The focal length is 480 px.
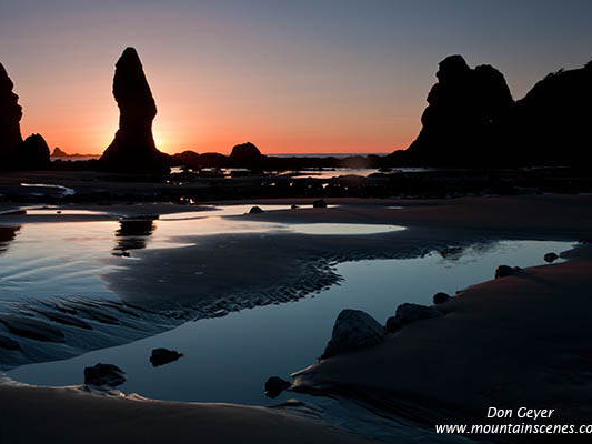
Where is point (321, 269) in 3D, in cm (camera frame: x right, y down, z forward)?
(55, 102, 1039)

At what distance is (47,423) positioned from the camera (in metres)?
3.59

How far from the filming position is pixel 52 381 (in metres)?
4.78

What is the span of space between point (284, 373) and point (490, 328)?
252 cm

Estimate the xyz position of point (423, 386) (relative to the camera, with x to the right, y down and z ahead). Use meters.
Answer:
(1.16, 1.51, 4.42)

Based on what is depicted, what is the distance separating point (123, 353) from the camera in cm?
568

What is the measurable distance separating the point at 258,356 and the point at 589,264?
7188mm

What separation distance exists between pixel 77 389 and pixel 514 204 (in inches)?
873

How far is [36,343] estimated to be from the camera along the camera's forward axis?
5.63 metres

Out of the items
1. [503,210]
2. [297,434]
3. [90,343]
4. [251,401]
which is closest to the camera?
[297,434]

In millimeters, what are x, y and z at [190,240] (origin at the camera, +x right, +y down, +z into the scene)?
(-2989, 520, 13520)

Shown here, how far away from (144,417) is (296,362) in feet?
6.94

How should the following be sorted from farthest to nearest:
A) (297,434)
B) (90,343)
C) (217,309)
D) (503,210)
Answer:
(503,210), (217,309), (90,343), (297,434)

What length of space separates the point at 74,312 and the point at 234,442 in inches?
164

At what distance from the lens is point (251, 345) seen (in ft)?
20.0

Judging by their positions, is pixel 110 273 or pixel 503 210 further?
pixel 503 210

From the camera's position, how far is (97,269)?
30.4 feet

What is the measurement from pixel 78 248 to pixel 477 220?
1380 cm

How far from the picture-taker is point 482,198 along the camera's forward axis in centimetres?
2774

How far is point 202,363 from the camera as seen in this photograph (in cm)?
545

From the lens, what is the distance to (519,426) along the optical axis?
148 inches

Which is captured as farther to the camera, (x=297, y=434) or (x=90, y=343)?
(x=90, y=343)

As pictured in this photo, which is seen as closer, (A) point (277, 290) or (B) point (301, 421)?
(B) point (301, 421)
